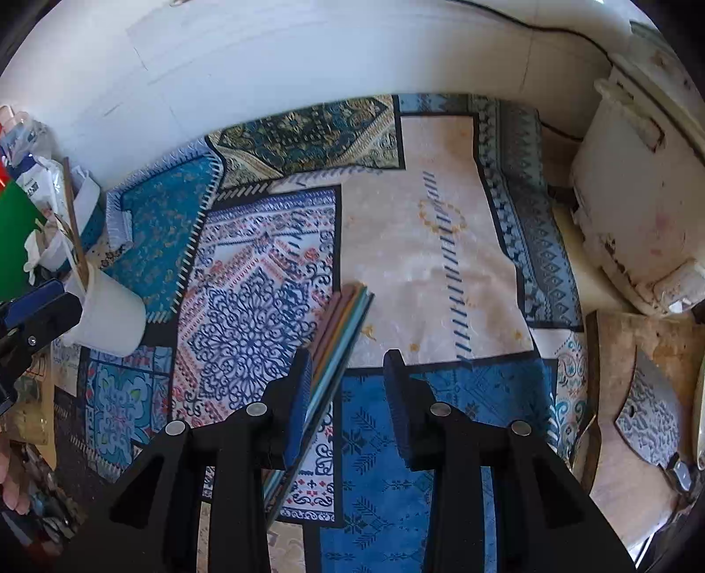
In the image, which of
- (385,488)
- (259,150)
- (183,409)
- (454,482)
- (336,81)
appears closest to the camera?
(454,482)

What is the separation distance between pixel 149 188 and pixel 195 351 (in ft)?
1.045

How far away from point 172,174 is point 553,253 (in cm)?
52.1

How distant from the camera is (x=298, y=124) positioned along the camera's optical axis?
0.275 metres

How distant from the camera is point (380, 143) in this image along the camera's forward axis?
296 millimetres

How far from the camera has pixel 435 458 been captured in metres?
0.064

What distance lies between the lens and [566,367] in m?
0.175

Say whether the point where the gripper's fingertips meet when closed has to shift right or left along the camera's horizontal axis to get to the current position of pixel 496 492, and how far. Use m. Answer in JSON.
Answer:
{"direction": "right", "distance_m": 0.044}

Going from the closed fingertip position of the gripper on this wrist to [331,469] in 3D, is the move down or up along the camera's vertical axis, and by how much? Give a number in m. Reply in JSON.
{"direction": "down", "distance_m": 0.103}

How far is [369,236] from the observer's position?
0.251m

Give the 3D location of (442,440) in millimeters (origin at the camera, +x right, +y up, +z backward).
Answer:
(28, -44, -67)

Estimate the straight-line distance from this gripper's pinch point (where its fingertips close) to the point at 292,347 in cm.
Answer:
10.5

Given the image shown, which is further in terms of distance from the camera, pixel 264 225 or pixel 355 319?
pixel 264 225

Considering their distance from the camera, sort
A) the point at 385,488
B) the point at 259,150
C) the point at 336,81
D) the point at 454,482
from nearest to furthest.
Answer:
the point at 454,482 → the point at 385,488 → the point at 336,81 → the point at 259,150

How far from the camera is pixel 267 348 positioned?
0.227 m

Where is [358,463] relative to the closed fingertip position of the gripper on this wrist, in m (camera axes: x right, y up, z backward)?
(0.009, -0.097, -0.051)

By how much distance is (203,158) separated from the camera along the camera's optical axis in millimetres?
315

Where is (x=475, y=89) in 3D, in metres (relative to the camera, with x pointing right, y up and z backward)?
(0.149, 0.230, -0.220)

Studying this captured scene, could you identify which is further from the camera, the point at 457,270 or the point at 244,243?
the point at 244,243

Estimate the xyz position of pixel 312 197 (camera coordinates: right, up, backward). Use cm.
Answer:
(-3.6, 10.3, -28.5)

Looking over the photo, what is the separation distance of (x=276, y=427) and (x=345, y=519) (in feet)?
0.547

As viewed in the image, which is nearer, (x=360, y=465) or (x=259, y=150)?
(x=360, y=465)

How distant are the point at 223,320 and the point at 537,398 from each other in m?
0.288

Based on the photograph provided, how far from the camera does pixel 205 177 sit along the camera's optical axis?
337mm

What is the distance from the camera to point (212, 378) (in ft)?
0.727

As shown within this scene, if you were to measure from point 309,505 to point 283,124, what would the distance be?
1.267ft

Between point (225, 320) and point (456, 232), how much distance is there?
0.233 m
